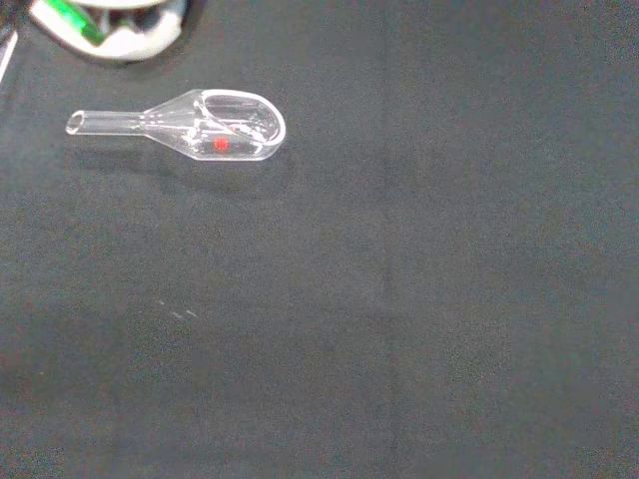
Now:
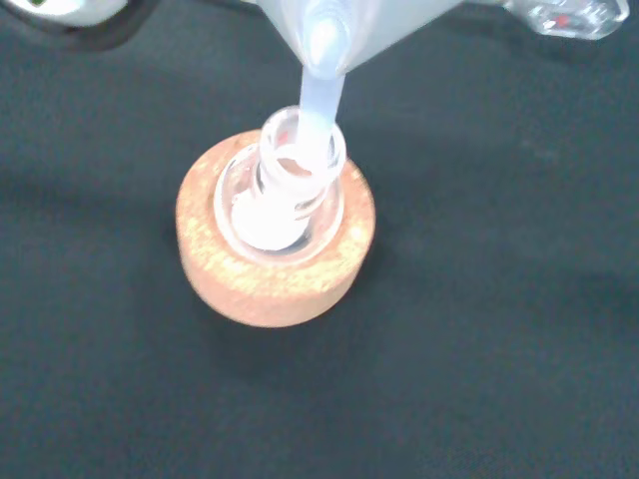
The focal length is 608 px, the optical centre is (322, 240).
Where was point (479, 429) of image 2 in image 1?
out of view
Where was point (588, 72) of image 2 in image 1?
[246, 201]
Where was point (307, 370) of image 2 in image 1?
out of view
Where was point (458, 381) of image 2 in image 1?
out of view
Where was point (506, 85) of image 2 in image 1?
[147, 230]
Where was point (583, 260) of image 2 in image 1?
[211, 443]
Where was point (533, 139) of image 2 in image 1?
[171, 294]
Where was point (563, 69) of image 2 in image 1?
[218, 201]
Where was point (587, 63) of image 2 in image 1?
[246, 190]
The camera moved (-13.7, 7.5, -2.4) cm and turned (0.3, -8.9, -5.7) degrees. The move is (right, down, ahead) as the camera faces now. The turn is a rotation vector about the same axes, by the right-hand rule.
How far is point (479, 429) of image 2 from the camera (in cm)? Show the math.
Same point in image 1: out of view, so can't triangulate
Estimated depth ≈ 24.4 cm
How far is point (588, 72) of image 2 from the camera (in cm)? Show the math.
Same point in image 1: (246, 201)
Lens distortion: small
Without the rotation = (246, 201) rotated by (-0.3, 8.9, 5.7) degrees = (345, 202)
Disparity in x = 345 − 588 = -243 px
Pixels from centre = 345 − 322 = 23 px
Depth = (focal length × move right − pixels from centre × move ahead) / disparity = (608 × (-13.7) − 23 × (-2.4)) / (-243) = (-8329.6 − (-55.2)) / (-243) = -8274.4 / (-243) = 34.1 cm
